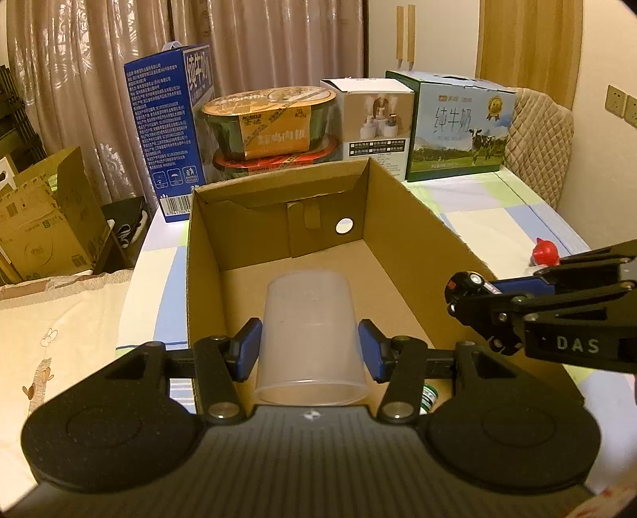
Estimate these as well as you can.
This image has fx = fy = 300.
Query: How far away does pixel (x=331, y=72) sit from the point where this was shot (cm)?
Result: around 126.6 centimeters
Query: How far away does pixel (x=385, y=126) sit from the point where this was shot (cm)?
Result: around 46.5 centimeters
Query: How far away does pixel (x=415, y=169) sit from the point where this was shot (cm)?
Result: around 53.2 centimeters
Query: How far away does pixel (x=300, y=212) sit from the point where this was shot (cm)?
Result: around 35.6 centimeters
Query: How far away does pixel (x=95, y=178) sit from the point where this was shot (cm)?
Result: around 130.0 centimeters
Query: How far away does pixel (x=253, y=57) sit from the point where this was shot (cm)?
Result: around 114.8 centimeters
